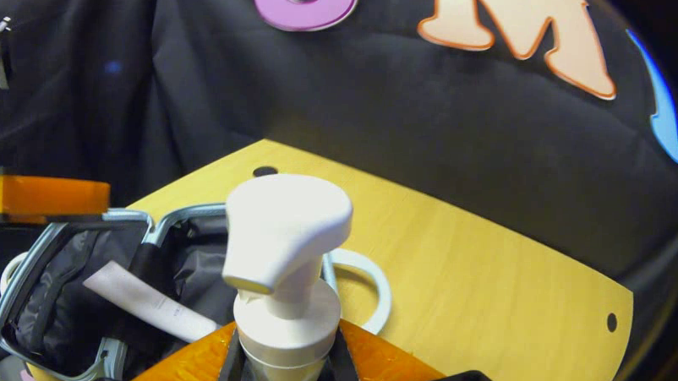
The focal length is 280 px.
Input: Ranking the yellow wooden table located at (490, 261) and the white pump bottle located at (287, 269) by distance from the camera, which comes out farther? Reply in plain English.
Output: Between the yellow wooden table located at (490, 261) and the white pump bottle located at (287, 269), the one lying at greater depth is the yellow wooden table.
Input: Ranking the surface at (446, 97) and the surface at (222, 103) by distance from the camera, which comes out farther? Reply in plain English.
Output: Between the surface at (446, 97) and the surface at (222, 103), the one lying at greater depth is the surface at (222, 103).
Input: Ranking the surface at (311, 185) and the surface at (422, 243) by distance from the camera, which comes out farther? Reply in plain English.
Output: Between the surface at (311, 185) and the surface at (422, 243), the one lying at greater depth is the surface at (422, 243).
Input: Ranking the surface at (243, 220) and the surface at (205, 307) by distance from the camera, which comes out farther? Reply in plain English.
Output: Between the surface at (243, 220) and the surface at (205, 307), the one lying at greater depth is the surface at (205, 307).
